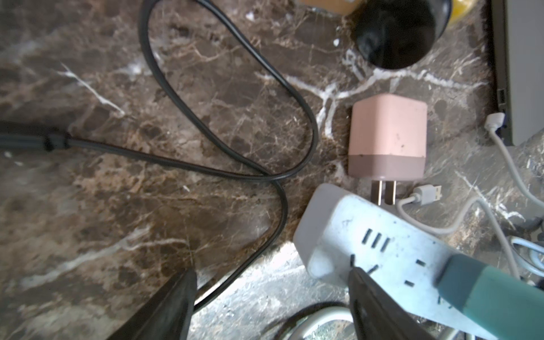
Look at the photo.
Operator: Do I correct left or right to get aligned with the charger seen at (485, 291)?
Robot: Right.
